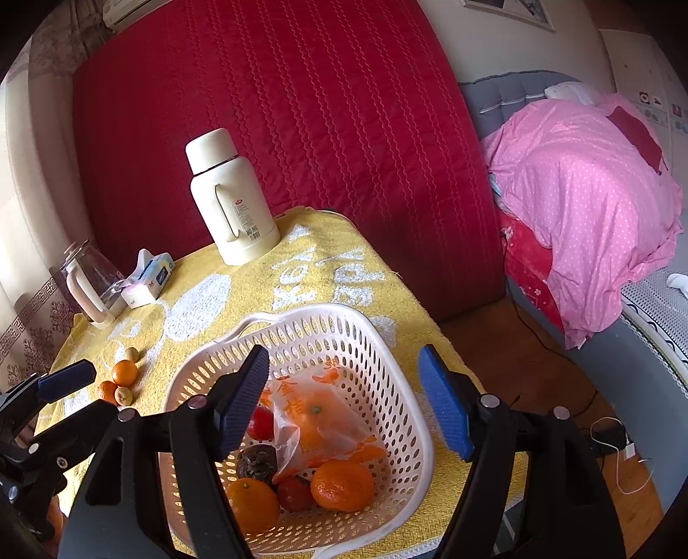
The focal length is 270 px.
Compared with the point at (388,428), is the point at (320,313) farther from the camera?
Yes
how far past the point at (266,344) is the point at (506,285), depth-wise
About 88.9 cm
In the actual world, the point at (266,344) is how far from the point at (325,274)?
About 16.7 cm
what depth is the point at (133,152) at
About 74.6 cm
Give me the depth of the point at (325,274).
About 35.2 cm
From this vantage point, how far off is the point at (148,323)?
About 37.0 cm
